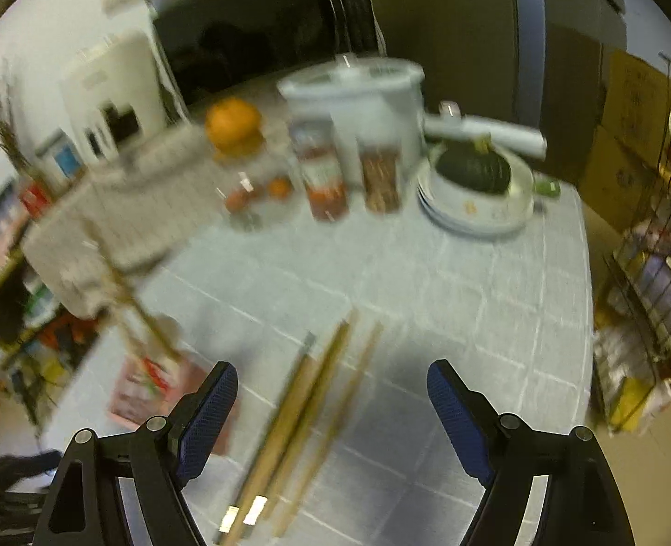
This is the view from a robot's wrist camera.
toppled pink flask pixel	Not in this picture.
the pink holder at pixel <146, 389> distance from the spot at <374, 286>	0.265 m.
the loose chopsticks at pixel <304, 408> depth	0.245 m.
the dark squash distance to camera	0.294 m.
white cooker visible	Yes.
